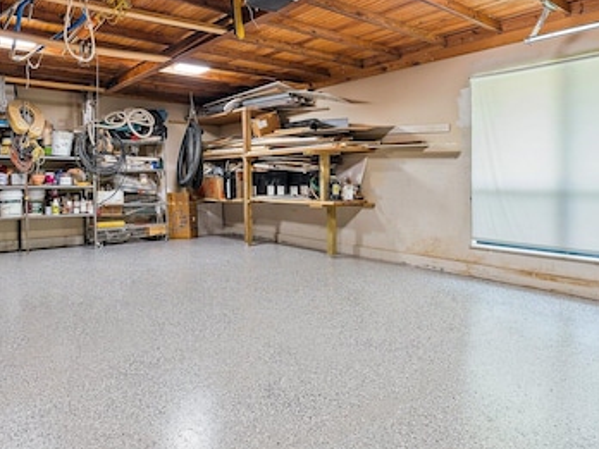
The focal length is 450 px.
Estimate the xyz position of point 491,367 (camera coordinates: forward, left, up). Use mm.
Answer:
(2559, -1030, -754)

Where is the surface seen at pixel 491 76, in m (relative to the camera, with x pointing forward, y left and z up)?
(4.61, -1.98, 1.54)

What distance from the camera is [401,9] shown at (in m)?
4.04

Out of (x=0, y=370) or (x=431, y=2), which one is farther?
(x=431, y=2)

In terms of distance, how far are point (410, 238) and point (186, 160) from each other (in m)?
4.28

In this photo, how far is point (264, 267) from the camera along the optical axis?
17.5 ft

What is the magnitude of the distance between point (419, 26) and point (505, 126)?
52.8 inches

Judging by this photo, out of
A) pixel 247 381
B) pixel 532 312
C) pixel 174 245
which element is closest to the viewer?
pixel 247 381

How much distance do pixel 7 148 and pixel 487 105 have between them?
6479 mm

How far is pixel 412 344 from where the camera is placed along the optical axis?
2.87 metres

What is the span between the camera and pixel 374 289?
14.1ft

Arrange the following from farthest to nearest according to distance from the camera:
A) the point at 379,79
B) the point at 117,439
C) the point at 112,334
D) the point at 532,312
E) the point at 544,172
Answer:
the point at 379,79
the point at 544,172
the point at 532,312
the point at 112,334
the point at 117,439

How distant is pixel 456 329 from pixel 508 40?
3009 millimetres

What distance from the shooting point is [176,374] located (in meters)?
2.43

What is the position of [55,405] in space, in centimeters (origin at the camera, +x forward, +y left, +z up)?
(210, 110, -80)

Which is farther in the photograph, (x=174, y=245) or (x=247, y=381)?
(x=174, y=245)

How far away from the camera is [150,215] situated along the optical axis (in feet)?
25.8

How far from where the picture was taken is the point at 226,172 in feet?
25.2

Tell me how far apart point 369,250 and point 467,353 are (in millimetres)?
3382

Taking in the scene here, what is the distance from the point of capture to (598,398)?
7.32ft

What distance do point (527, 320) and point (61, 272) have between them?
4634 millimetres

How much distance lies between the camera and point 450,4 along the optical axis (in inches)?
151

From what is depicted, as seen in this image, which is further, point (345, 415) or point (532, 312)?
point (532, 312)
